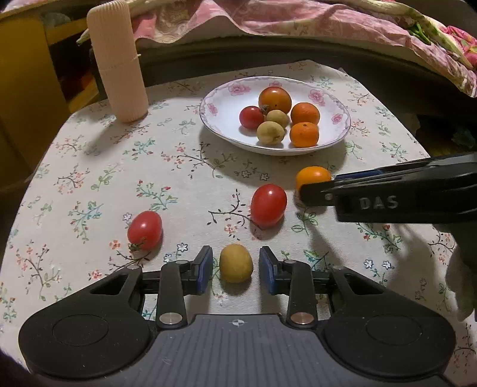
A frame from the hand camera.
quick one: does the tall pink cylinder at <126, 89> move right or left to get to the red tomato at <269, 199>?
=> Right
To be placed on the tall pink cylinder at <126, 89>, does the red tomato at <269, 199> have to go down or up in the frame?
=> Up
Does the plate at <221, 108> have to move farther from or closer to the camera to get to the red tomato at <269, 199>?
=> Closer
